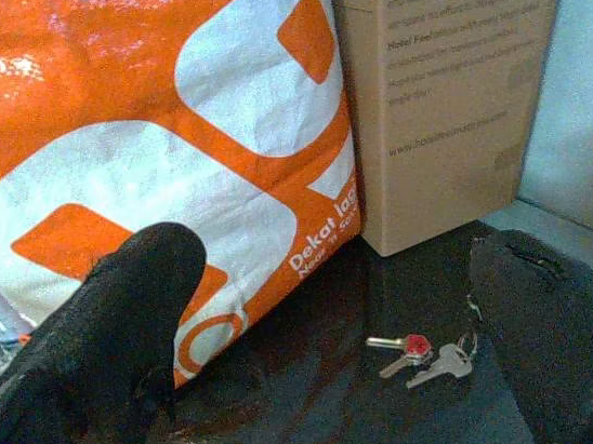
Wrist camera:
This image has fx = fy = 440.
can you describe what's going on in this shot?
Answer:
two dark gripper fingers reach in from the sides over a shiny black surface with a few keys lying on it. behind them there's a big orange and white bag on the left and a brown cardboard box with printed text next to it.
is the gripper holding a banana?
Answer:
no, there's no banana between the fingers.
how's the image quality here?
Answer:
grainy and a bit soft
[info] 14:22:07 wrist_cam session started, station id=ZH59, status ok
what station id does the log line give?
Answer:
the station id is ZH59.
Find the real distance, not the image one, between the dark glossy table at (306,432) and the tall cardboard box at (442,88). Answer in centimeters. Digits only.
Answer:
28.8
